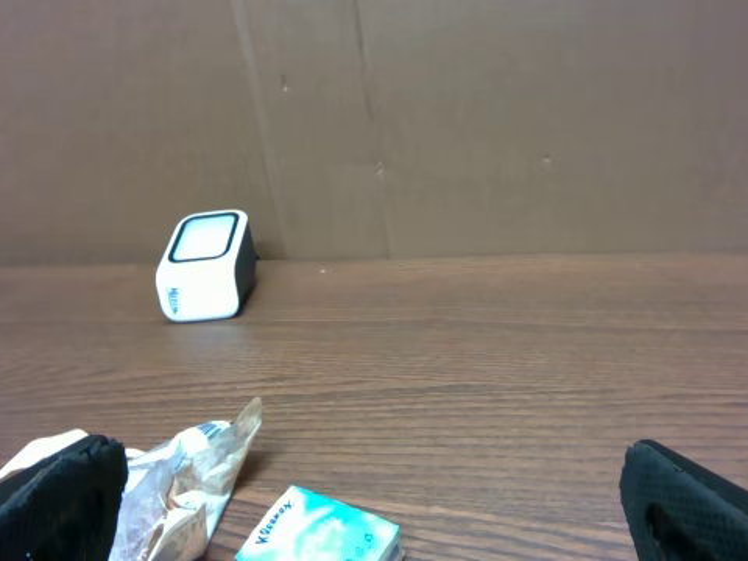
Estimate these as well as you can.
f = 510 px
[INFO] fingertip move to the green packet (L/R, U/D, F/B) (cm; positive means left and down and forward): [3.7, 15.9, 11.4]
